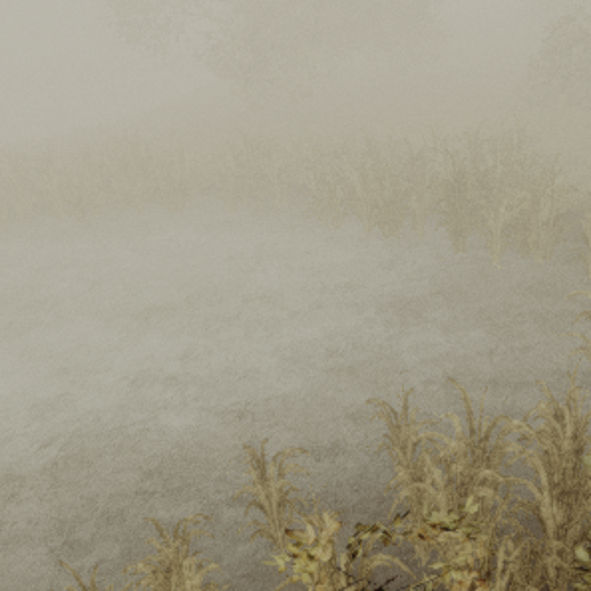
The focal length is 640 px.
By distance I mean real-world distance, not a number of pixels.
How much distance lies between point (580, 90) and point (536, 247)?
46.7ft

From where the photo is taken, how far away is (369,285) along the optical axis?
12.6 meters

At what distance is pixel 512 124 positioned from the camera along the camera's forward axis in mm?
20261

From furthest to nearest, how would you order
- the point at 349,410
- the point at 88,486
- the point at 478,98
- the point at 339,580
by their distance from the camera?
the point at 478,98 → the point at 349,410 → the point at 88,486 → the point at 339,580

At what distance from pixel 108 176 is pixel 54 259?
4.59 m

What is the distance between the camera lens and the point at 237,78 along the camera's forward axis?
25.6m

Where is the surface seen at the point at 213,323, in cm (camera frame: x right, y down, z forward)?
(-155, 55, 1208)

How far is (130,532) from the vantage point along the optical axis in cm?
737

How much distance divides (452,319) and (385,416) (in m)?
4.30

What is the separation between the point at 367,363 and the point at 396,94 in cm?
2153

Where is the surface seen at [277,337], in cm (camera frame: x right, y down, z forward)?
(-32, 76, 1121)

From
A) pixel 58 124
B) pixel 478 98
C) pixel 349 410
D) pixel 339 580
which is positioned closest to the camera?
pixel 339 580

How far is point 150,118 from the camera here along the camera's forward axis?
3134cm

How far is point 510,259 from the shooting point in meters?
12.6

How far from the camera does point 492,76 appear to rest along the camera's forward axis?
1099 inches

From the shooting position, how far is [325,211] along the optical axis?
15.4 meters

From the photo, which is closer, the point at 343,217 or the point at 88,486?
the point at 88,486

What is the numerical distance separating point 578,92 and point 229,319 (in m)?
17.5

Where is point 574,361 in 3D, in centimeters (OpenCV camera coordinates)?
(406, 98, 923)

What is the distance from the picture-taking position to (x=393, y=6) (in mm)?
28803

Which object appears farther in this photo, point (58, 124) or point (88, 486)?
point (58, 124)

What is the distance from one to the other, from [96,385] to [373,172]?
25.6 ft
